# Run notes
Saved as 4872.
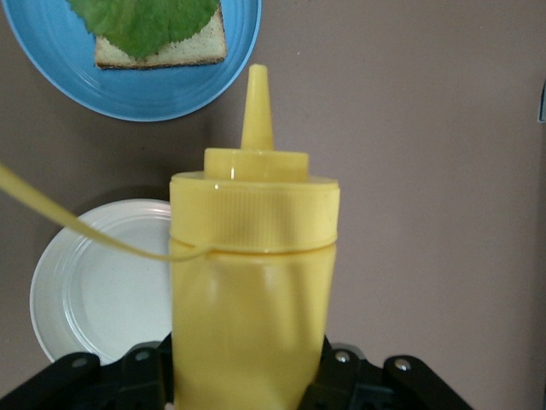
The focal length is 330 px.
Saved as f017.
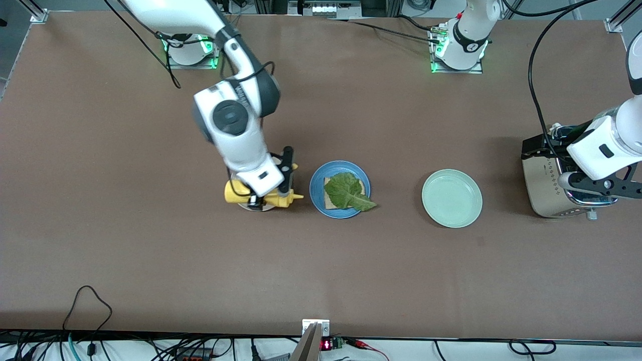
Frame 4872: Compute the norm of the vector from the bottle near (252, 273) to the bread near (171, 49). about 25.9 centimeters
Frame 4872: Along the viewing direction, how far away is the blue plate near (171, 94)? about 29.0 centimeters
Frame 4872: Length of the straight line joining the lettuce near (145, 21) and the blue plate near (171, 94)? about 5.8 centimeters
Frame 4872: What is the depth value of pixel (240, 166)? about 9.0 centimeters
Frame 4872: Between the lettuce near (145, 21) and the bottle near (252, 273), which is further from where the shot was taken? the lettuce
